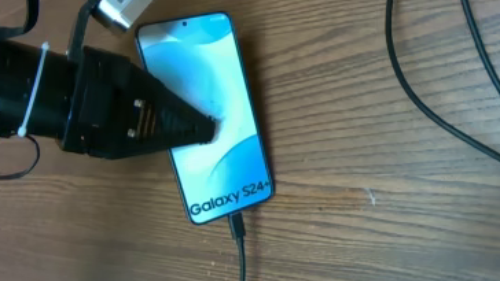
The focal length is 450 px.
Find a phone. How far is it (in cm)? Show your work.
Pixel: (188, 47)
Endpoints: (181, 20), (236, 211)
Size in pixels = √((236 - 181)² + (211 - 20)²) = 199 px
Real size ≈ 16.1 cm
Distance = focal length · real size / size in pixels = 450 · 16.1 / 199 = 36.4 cm
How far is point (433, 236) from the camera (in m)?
0.33
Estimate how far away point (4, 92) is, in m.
0.26
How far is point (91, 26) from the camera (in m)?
0.49
